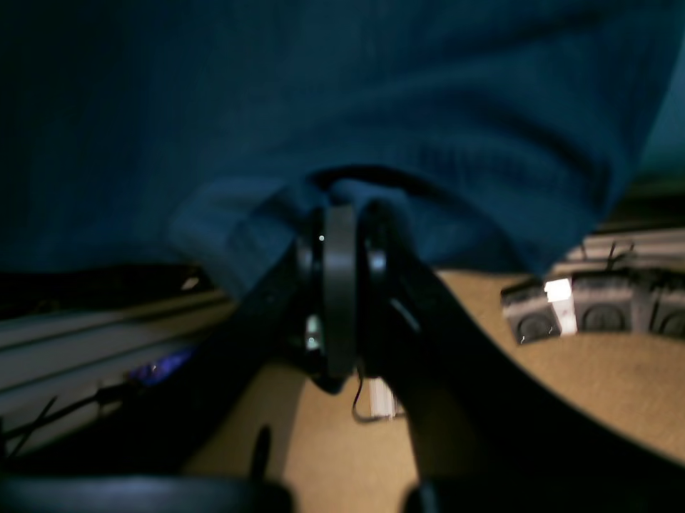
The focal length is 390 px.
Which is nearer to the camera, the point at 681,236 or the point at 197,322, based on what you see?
the point at 197,322

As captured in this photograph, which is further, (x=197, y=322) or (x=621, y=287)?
(x=621, y=287)

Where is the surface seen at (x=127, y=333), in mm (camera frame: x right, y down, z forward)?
(-208, 75, 383)

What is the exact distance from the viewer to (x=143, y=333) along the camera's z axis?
1.307ft

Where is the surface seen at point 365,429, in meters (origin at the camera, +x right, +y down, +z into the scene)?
(0.064, 0.476, 1.069)

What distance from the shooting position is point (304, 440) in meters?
1.171

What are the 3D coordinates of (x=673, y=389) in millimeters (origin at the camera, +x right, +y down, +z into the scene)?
(637, 256, 731)

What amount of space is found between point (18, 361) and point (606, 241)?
85.8 cm

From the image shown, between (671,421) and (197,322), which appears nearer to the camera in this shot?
(197,322)

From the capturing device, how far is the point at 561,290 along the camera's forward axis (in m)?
0.787

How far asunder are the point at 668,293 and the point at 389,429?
0.701m

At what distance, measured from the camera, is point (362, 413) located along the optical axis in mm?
1071

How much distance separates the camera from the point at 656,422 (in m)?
0.747

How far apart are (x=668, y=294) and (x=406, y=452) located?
2.276 ft

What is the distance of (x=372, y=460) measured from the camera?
1.064m

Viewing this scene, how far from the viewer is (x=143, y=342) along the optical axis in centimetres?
39.8

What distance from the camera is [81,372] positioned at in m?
0.348

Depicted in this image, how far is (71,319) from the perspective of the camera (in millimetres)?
343

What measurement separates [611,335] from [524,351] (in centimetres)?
17.2

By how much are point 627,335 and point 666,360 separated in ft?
0.253

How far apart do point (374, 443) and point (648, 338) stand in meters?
0.690
